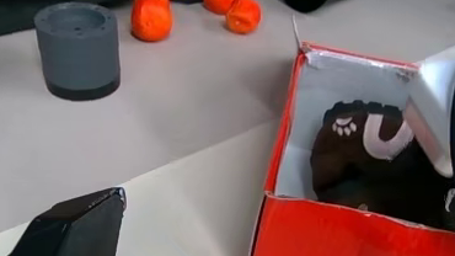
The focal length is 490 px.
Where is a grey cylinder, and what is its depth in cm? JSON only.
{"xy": [78, 32], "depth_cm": 37.1}
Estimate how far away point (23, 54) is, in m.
0.44
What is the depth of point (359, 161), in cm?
30.4
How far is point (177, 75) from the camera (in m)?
0.44
